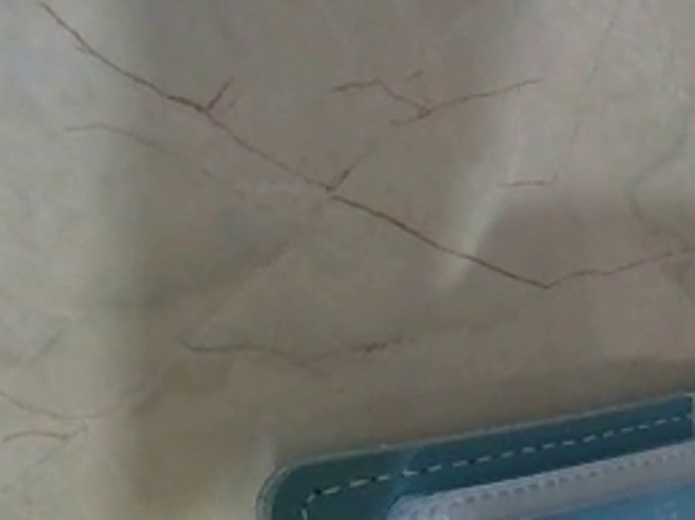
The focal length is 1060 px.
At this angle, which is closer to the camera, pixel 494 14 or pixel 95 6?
pixel 95 6

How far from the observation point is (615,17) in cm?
12.9

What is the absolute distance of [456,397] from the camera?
11.9cm

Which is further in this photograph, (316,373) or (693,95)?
(693,95)

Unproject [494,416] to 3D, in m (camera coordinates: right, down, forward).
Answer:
(0.017, 0.018, 0.121)

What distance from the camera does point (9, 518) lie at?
0.10 metres

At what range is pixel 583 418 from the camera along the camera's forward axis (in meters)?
0.12

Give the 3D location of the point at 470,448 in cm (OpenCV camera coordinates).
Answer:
(1.3, 2.0, 11.1)

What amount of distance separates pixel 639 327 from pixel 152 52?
0.07 metres

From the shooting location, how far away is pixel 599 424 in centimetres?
12.1

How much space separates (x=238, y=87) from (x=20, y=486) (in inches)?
1.64

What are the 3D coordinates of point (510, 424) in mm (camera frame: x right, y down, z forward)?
(19, 19, 122)

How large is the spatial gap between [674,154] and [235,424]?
6.7cm

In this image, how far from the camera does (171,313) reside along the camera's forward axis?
0.10 meters

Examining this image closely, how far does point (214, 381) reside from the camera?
105 millimetres

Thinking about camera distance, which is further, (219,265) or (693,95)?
(693,95)

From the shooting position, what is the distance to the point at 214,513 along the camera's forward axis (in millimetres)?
105

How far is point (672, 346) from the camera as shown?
0.446 feet
